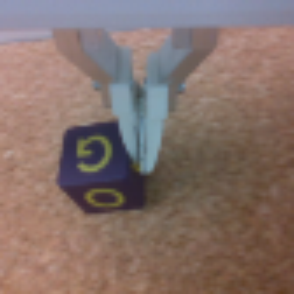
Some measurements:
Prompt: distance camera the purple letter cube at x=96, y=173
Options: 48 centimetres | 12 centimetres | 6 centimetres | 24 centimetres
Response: 24 centimetres

